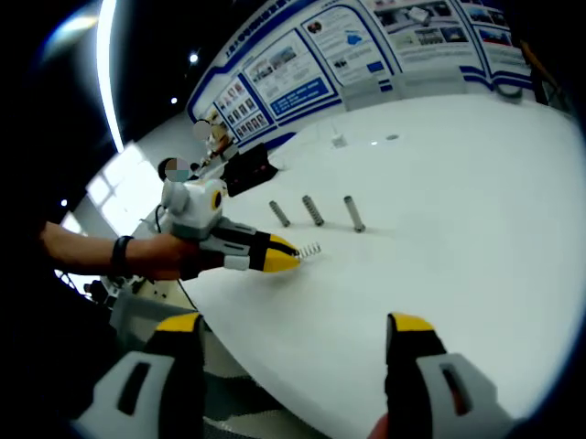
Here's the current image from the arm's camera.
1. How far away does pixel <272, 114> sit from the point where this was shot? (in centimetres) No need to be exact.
263 cm
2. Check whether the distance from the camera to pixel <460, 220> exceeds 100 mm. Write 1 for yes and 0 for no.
1
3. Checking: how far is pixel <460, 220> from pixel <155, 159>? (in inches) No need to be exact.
191 in
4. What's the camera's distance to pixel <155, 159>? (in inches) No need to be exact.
130 in
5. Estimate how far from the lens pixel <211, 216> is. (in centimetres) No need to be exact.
22 cm
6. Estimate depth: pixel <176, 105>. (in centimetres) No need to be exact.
341 cm
